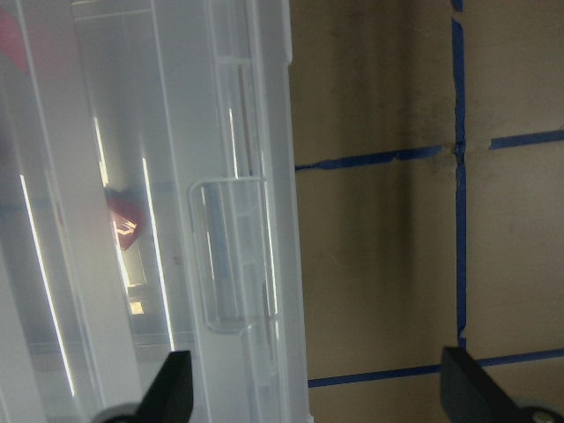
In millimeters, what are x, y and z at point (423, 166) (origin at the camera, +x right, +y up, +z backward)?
(129, 40, -386)

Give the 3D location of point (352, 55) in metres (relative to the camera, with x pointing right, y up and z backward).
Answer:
(0.057, 0.135, -0.359)

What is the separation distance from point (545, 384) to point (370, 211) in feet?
0.956

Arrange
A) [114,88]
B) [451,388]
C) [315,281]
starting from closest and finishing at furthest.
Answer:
1. [451,388]
2. [114,88]
3. [315,281]

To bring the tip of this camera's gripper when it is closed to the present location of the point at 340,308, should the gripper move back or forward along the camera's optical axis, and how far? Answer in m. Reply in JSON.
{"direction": "forward", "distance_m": 0.265}

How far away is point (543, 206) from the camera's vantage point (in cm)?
39.9

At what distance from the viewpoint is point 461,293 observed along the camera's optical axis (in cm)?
42.2

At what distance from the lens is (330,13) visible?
35.0cm

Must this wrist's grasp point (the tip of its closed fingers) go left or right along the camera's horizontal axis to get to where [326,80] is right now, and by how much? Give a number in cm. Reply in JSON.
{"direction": "right", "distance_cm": 2.4}

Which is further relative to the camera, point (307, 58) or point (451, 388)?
point (307, 58)

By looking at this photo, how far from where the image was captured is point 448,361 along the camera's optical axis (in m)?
0.138

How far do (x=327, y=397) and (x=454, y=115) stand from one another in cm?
32.4

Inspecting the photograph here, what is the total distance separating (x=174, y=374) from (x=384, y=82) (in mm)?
315

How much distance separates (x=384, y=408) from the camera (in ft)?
1.503

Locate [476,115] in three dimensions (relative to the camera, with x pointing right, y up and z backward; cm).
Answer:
(17.4, 8.6, -37.4)

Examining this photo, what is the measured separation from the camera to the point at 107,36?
344 mm

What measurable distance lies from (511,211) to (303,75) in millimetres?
242

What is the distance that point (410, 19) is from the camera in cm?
35.2

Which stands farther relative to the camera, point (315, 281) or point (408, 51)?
point (315, 281)

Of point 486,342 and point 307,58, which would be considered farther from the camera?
point 486,342

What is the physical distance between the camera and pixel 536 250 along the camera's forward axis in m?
0.411

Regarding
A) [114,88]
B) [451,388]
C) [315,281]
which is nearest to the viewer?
[451,388]

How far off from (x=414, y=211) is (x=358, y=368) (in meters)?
0.183

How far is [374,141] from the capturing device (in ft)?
1.244

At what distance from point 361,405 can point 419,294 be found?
14.7cm

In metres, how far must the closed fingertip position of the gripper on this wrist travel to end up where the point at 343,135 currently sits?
0.256

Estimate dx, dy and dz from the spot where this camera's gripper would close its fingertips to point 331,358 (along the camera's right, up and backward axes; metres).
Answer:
(0.037, -0.101, -0.280)
